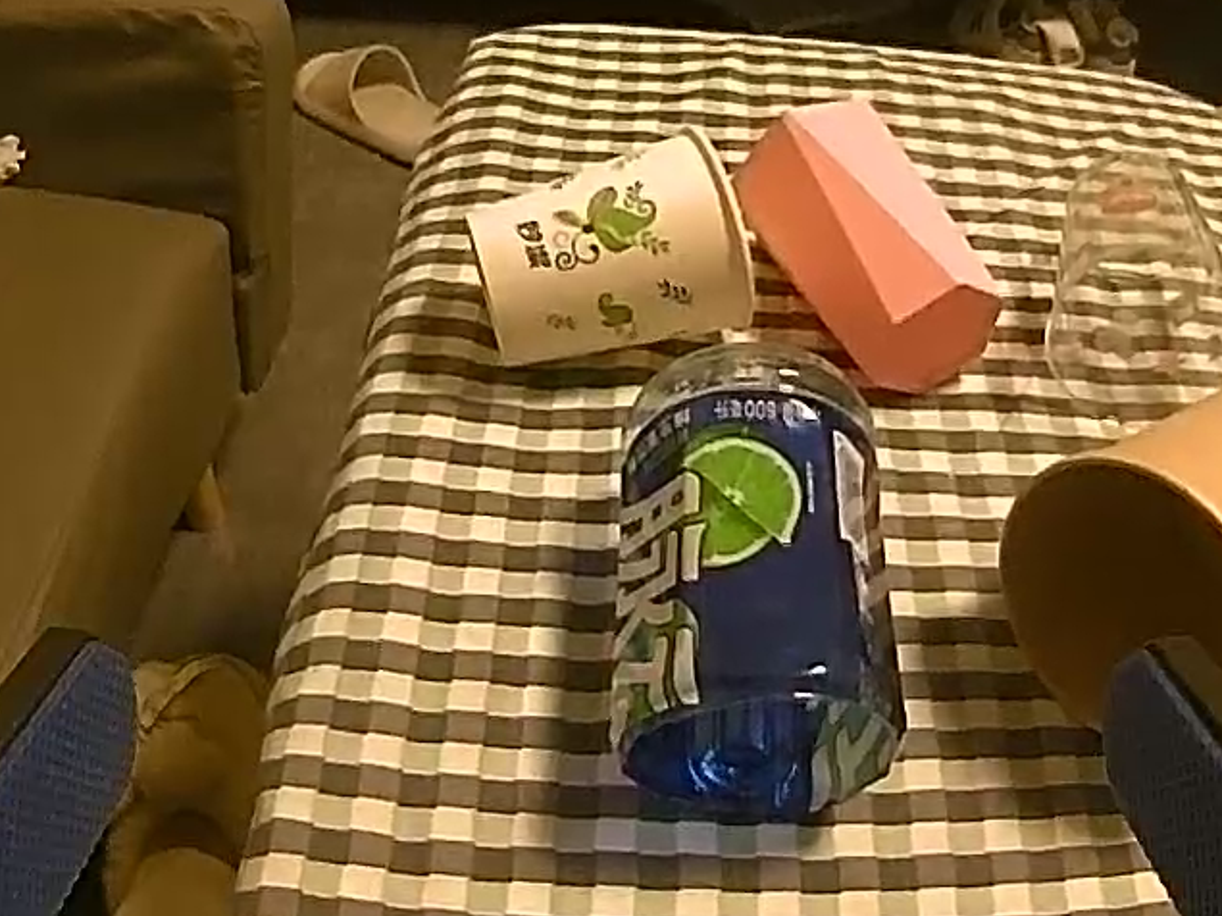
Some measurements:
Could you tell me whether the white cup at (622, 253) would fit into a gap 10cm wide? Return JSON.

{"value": true}

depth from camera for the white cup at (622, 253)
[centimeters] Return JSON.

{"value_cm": 36.7}

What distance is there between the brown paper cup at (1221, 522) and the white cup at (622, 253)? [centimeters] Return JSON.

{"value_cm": 19.5}

